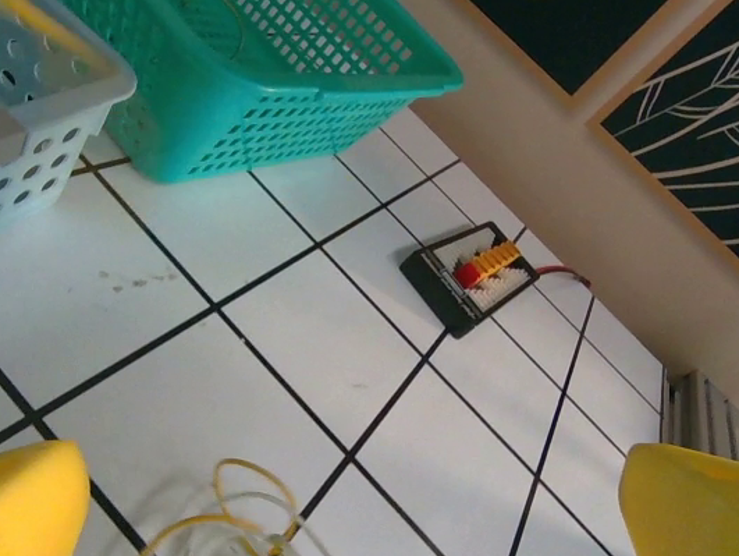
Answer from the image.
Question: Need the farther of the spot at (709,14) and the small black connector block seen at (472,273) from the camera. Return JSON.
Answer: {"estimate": "spot at (709,14)"}

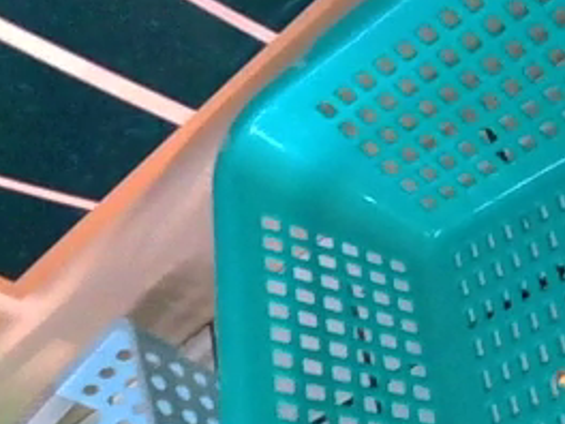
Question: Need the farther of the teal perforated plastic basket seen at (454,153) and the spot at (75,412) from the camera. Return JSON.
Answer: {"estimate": "spot at (75,412)"}

